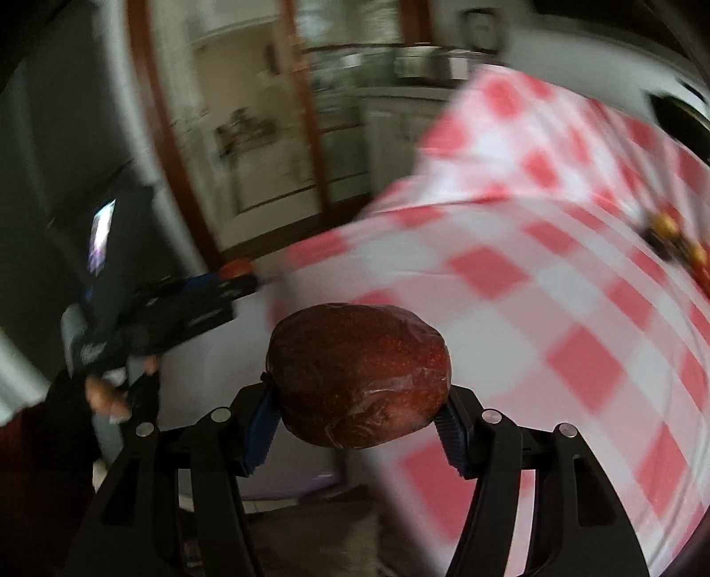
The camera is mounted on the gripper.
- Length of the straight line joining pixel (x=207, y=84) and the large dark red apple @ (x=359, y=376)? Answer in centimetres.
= 174.3
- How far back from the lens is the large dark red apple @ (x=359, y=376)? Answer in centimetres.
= 7.5
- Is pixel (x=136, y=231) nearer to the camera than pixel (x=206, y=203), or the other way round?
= pixel (x=136, y=231)
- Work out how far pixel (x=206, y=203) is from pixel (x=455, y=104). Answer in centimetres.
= 152.7
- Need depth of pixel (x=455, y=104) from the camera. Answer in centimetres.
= 24.8
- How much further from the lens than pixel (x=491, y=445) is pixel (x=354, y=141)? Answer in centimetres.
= 136.6
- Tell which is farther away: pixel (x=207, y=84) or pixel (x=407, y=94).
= pixel (x=207, y=84)
